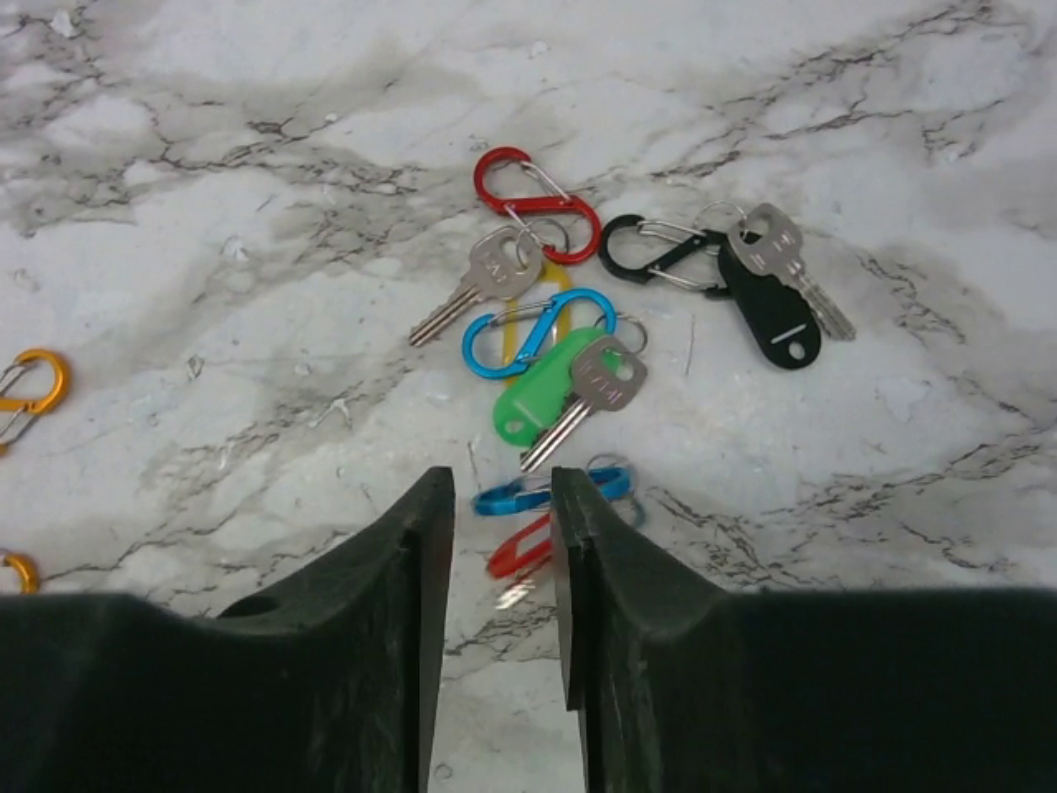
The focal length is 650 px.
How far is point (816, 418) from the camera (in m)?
0.21
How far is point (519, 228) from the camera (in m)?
0.22
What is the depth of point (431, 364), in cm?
22.6
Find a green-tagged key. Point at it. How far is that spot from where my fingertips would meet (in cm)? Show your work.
Where the fingertips would meet: pixel (501, 479), depth ≈ 14.9 cm
Green-tagged key: pixel (530, 405), depth ≈ 21.3 cm
Ahead = object depth - fingertip depth = 21.3 - 14.9 = 6.4 cm
Right of the fingertips ≈ 0.7 cm
Down from the fingertips ≈ -1.6 cm
Straight-line distance = sqrt(ahead^2 + right^2 + down^2) = sqrt(6.4^2 + 0.7^2 + (-1.6)^2) = 6.6 cm
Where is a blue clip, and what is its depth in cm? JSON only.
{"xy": [564, 298], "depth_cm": 21.5}
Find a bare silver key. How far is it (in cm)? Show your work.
Position in the image: (497, 276)
Edge pixels: (414, 344), (531, 240)
Span in pixels = sqrt((531 - 414)^2 + (344 - 240)^2) = 157 px
Actual span ≈ 5.4 cm
Distance from the camera = focal length * actual span / span in pixels = 650 * 5.4 / 157 = 22.4 cm
